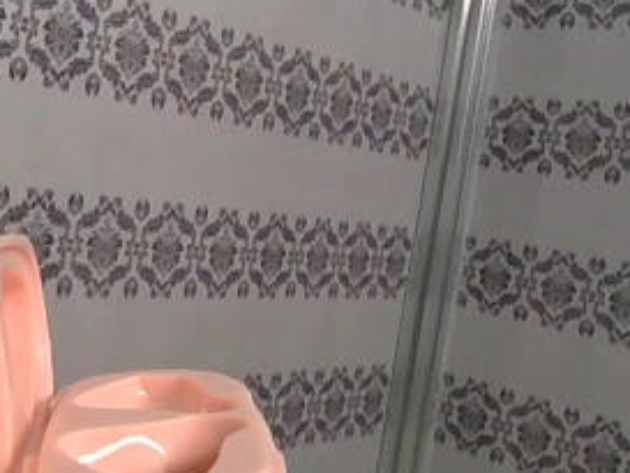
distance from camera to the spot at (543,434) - 86.2 cm
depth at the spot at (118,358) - 63.6 cm
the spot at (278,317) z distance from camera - 77.2 cm
